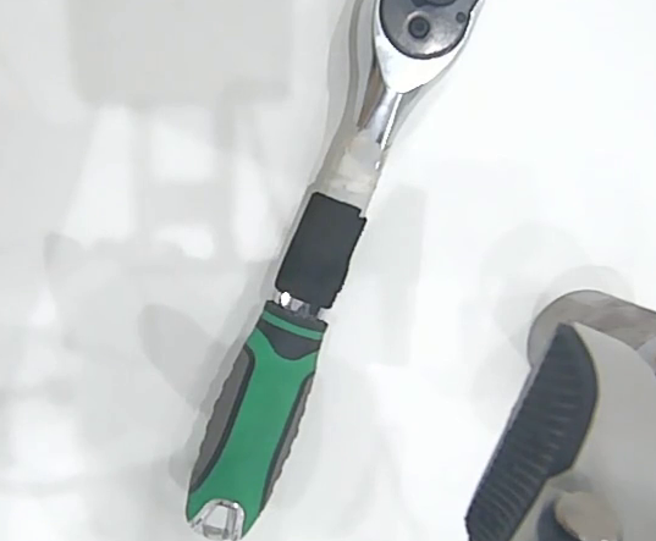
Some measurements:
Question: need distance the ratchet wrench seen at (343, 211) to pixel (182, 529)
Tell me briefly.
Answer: It comes to 13.6 cm.

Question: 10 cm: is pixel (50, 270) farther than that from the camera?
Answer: yes

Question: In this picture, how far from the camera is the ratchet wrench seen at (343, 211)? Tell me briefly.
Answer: The ratchet wrench seen at (343, 211) sits about 18.5 cm away.

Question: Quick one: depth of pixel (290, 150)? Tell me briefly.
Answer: Pixel (290, 150) sits about 19.3 cm away.

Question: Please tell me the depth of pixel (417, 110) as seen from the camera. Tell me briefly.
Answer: 19.6 cm from the camera.

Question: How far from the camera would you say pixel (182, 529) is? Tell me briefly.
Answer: 21.8 cm.

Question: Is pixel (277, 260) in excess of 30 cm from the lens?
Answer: no

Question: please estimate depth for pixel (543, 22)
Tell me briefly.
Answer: The camera is 19.5 cm from pixel (543, 22).

